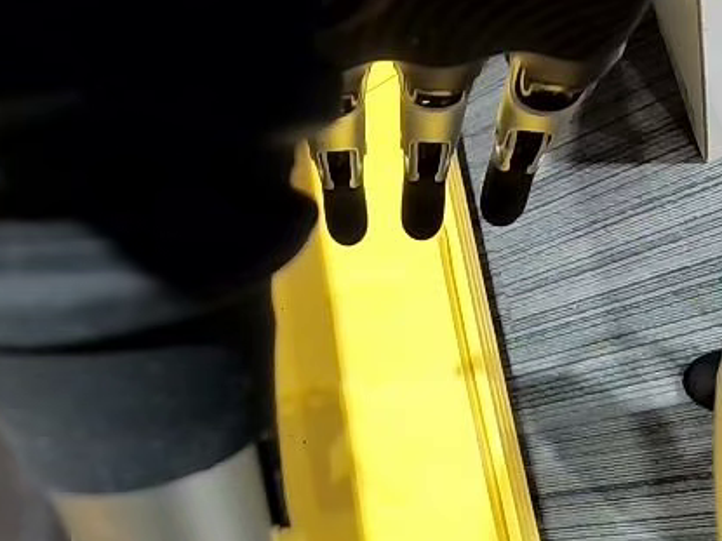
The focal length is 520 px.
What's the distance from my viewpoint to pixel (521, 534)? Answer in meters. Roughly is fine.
0.40 m
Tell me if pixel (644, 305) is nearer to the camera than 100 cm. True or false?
True
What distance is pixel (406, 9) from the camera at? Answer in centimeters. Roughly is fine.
6 cm
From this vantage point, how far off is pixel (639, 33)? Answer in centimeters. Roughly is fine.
58 cm
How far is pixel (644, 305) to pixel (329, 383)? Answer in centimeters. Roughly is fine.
34 cm
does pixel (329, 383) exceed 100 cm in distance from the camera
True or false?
False
